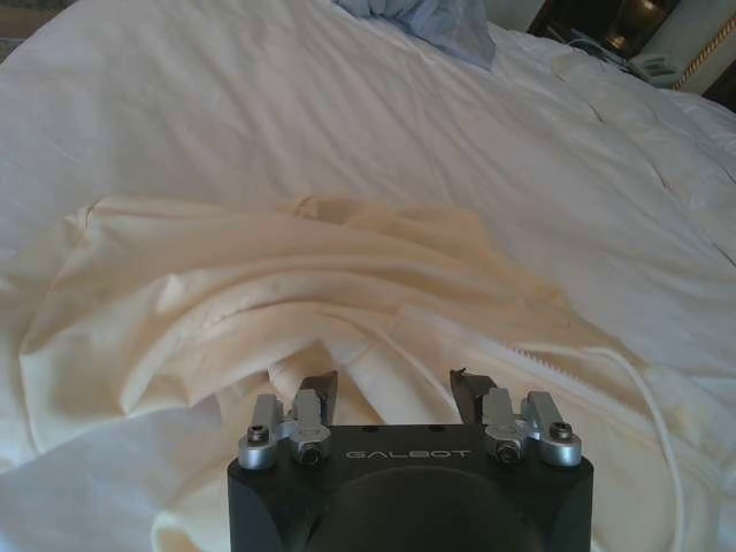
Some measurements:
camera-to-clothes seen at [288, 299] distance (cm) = 25.0
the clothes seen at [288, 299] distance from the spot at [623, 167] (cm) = 85.5
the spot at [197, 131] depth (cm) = 41.0
